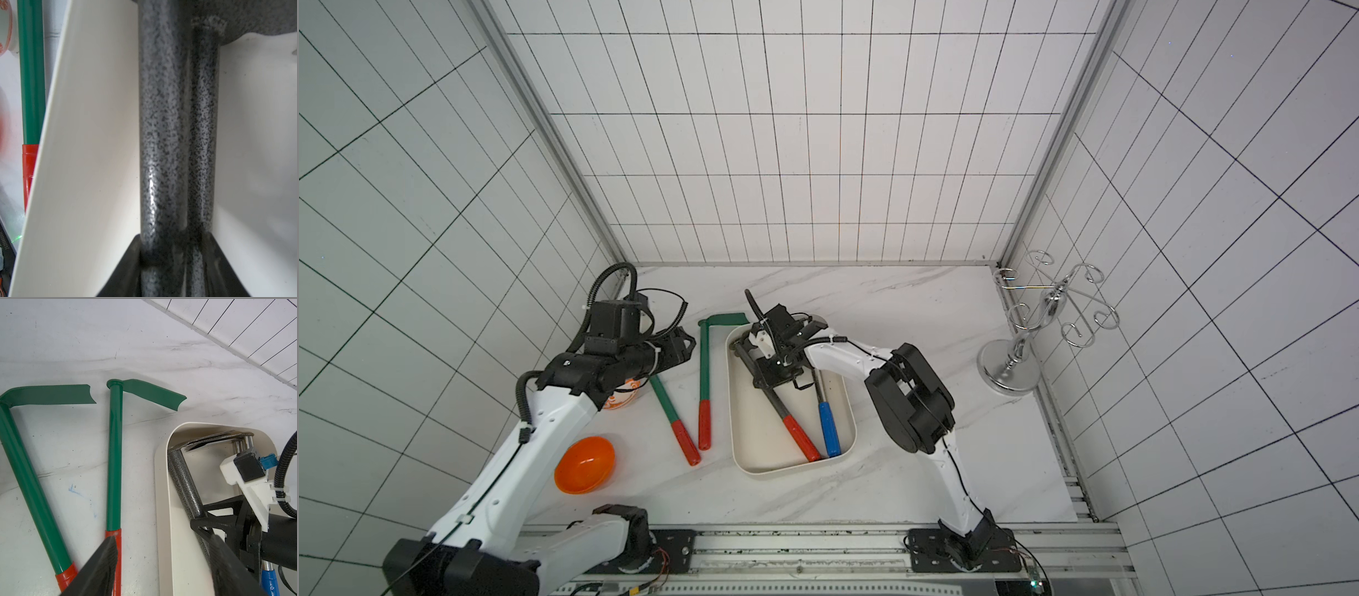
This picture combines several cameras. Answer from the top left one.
**Question:** I want to know the distance between the gripper fingertips and the hoe located at (162, 128).
**Answer:** 67 mm

